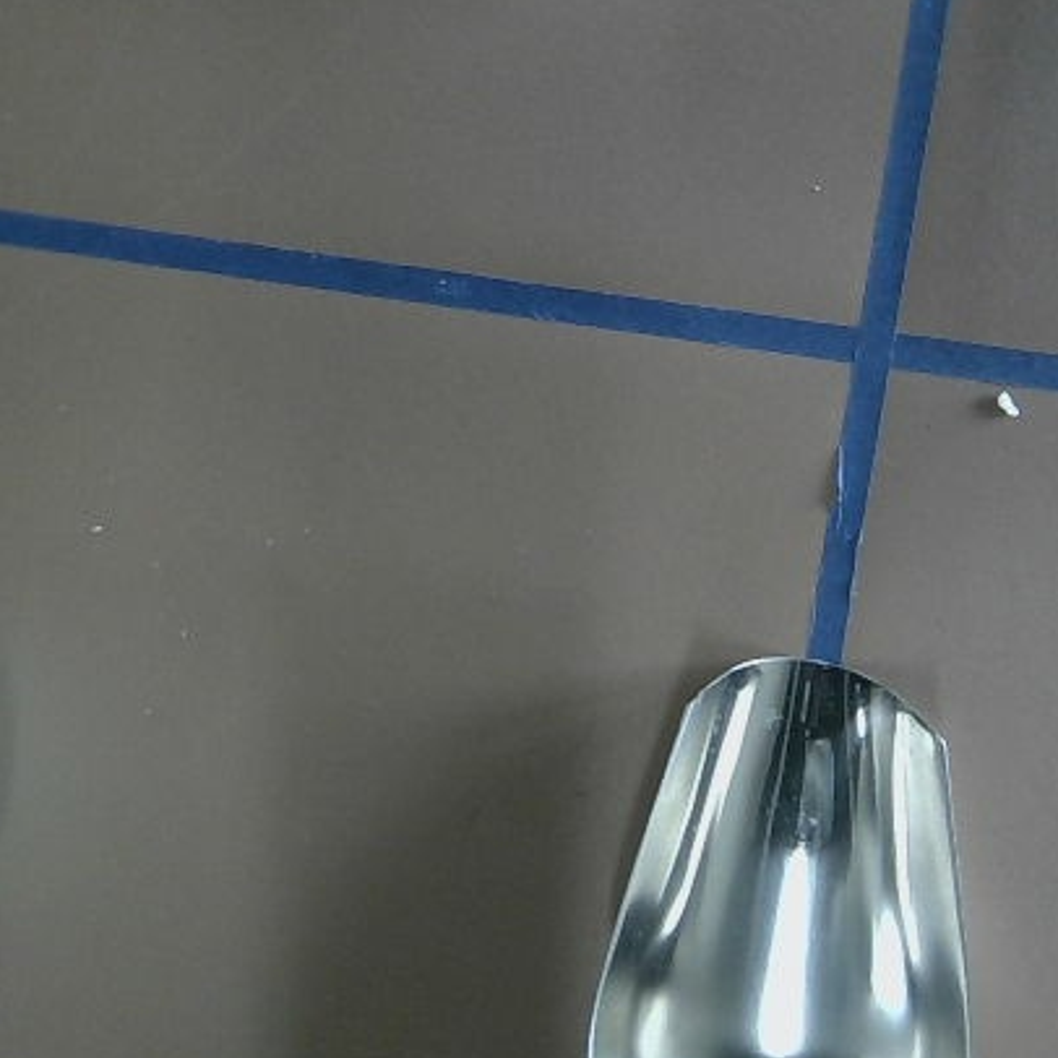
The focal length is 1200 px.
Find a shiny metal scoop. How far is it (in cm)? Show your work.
Pixel: (777, 1033)
Edge pixels: (618, 917), (957, 917)
Apparent size = 957 - 618 = 339 px
Real size: about 9.2 cm
Distance = focal length * real size / apparent size = 1200 * 9.2 / 339 = 32.6 cm
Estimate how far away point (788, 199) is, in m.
0.34
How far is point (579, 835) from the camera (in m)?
0.35
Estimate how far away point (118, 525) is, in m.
0.35
